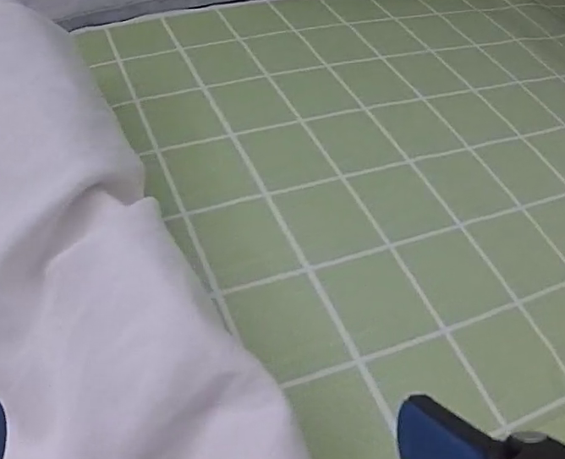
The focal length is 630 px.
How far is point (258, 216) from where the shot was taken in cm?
26.5

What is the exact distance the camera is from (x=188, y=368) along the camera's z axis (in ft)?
0.586

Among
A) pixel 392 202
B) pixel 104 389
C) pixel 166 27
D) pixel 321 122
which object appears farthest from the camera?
pixel 166 27

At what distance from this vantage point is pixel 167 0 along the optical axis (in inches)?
15.95

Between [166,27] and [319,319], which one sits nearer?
[319,319]

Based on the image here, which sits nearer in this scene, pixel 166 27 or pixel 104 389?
pixel 104 389

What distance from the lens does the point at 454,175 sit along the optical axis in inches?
11.52

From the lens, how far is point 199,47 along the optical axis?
0.371m

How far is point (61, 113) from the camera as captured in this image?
0.738 ft

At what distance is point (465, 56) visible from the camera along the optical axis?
15.06 inches

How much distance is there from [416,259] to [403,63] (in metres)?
0.163

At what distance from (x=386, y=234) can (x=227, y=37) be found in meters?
0.187

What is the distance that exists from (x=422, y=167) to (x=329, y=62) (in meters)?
0.105

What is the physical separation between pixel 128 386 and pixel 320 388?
0.065m

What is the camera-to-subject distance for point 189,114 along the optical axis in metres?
0.317

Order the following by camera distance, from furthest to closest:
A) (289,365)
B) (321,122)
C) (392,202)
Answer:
1. (321,122)
2. (392,202)
3. (289,365)

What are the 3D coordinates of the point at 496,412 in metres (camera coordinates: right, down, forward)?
(0.075, 0.062, 0.202)

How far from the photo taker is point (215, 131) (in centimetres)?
30.8

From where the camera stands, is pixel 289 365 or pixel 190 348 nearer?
pixel 190 348

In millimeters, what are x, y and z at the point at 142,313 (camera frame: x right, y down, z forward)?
(-43, 26, 190)

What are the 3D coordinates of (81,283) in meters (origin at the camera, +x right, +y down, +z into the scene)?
(-0.066, 0.018, 0.199)

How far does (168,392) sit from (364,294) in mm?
92

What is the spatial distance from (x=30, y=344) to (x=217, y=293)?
0.073 meters
